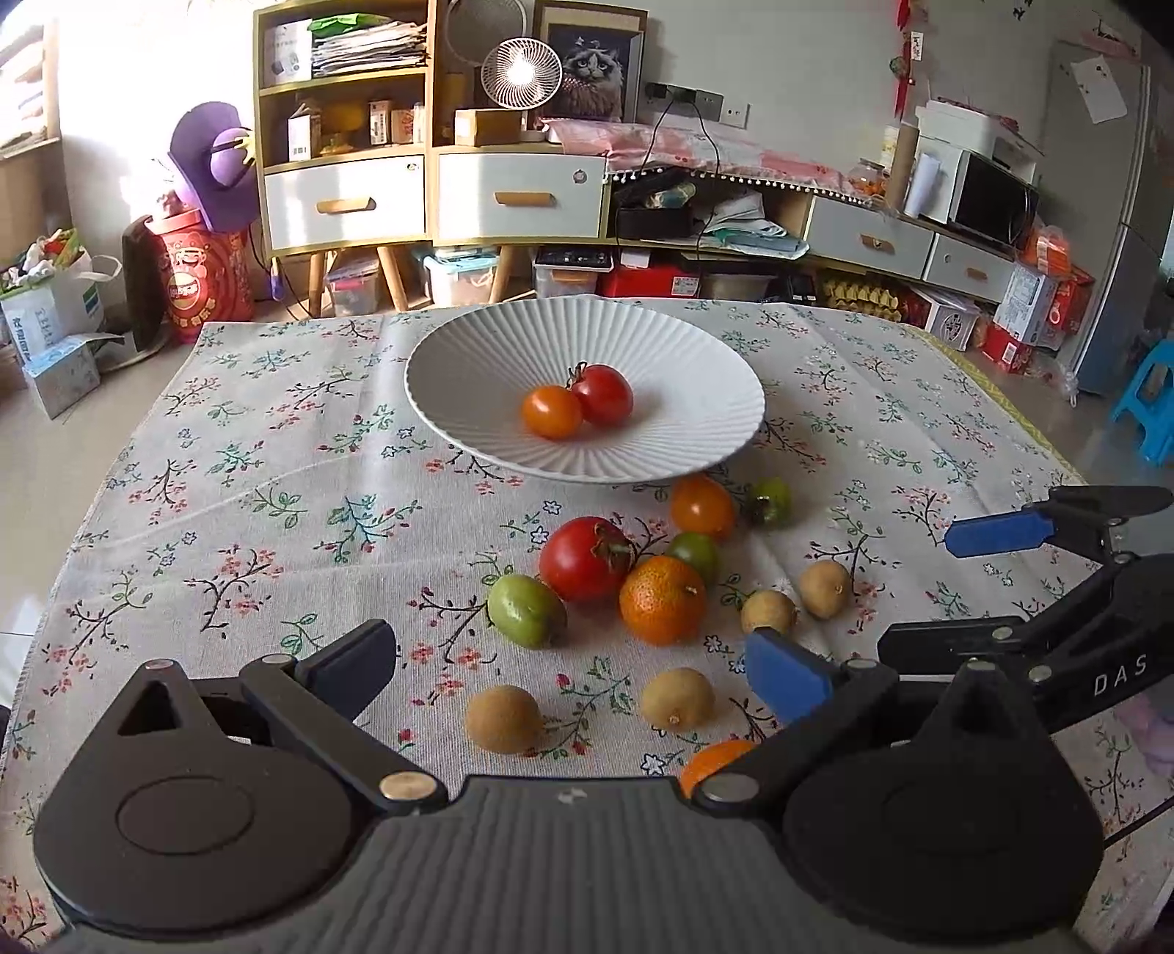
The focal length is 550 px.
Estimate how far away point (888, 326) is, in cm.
45.0
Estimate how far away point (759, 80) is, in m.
0.942
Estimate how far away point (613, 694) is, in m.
0.175
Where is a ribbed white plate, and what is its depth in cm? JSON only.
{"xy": [704, 366], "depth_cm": 29.3}
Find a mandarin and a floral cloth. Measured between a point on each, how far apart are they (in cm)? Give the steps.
Mandarin: at (662, 599), depth ≈ 17.6 cm
Floral cloth: at (293, 456), depth ≈ 25.0 cm
Gap in the image plane ≈ 17.8 cm
Depth gap = 25.0 - 17.6 = 7.4 cm
Total distance = √(gap in the image plane² + depth gap²) = √(17.8² + 7.4²) = 19.3 cm
